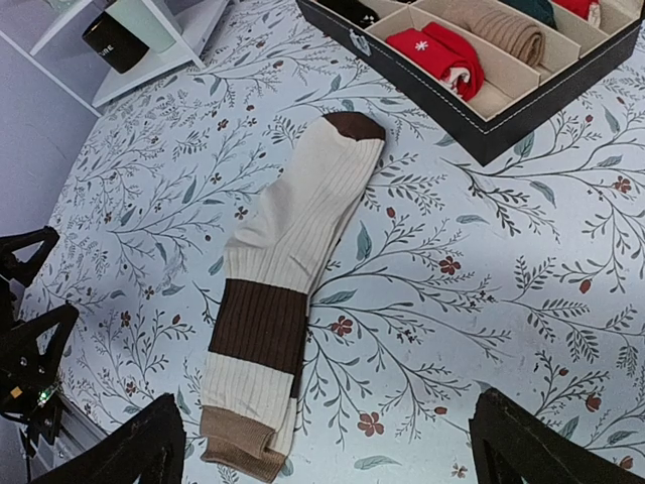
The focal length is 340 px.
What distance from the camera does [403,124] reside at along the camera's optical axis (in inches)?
11.35

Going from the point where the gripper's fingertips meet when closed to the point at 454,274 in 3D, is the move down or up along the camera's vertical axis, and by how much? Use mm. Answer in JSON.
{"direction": "up", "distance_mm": 28}

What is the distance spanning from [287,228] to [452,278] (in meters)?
0.133

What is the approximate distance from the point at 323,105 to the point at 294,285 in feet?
0.617

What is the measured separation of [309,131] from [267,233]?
0.100m

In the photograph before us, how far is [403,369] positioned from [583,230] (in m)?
0.165

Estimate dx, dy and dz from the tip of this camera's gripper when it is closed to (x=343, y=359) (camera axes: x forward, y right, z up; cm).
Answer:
(13.9, 1.2, -3.2)

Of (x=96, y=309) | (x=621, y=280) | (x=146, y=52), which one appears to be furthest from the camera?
(x=146, y=52)

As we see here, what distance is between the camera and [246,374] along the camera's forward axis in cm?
24.5

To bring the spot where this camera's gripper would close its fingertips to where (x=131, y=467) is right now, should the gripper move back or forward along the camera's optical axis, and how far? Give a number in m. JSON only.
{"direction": "back", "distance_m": 0.031}

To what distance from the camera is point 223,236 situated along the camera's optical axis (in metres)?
0.314

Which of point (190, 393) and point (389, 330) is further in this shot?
point (190, 393)

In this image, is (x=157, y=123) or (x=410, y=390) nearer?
(x=410, y=390)

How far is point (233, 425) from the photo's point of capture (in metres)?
0.230

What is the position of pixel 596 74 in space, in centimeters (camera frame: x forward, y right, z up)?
(21.7, 24.6, 15.0)

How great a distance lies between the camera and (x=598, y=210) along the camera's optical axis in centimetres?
20.0

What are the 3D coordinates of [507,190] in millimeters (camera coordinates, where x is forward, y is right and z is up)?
(233, 139, 38)

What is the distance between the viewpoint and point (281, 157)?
32.4 cm

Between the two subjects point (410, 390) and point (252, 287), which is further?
point (252, 287)

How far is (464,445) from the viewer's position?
0.181 meters

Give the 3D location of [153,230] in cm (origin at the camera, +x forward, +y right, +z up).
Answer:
(35.7, -19.3, 1.1)

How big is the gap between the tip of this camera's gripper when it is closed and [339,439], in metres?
0.146

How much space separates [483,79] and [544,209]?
0.122 m

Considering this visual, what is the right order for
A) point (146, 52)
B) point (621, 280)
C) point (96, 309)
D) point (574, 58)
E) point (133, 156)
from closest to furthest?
point (621, 280), point (574, 58), point (96, 309), point (133, 156), point (146, 52)

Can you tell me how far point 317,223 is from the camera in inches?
10.70

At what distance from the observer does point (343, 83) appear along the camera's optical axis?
1.102 feet

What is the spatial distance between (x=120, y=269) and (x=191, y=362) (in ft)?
0.542
